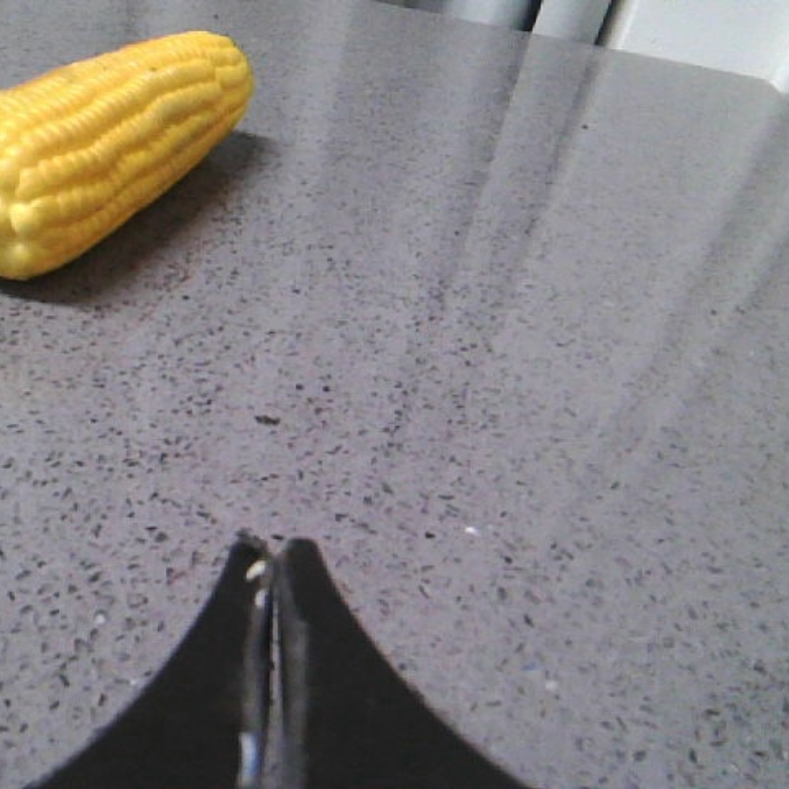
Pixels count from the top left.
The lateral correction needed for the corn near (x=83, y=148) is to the left.
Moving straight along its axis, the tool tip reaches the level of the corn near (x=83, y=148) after 13.4 cm.
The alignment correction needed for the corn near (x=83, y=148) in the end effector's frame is 5.2 cm to the left and 5.2 cm up.
